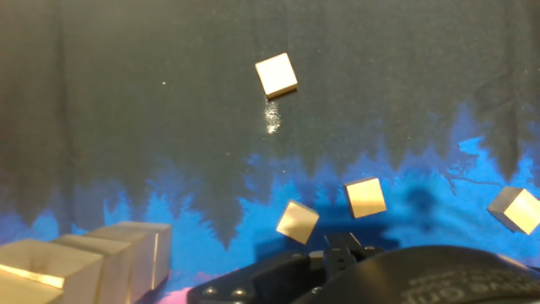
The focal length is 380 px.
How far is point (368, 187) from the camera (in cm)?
34.6
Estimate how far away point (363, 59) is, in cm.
37.6
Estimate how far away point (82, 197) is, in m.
0.378
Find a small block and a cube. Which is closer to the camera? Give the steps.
Small block: pixel (61, 266), depth ≈ 20.1 cm
Cube: pixel (364, 195), depth ≈ 34.6 cm
Comparison: 20.1 < 34.6
Closer to the camera: small block
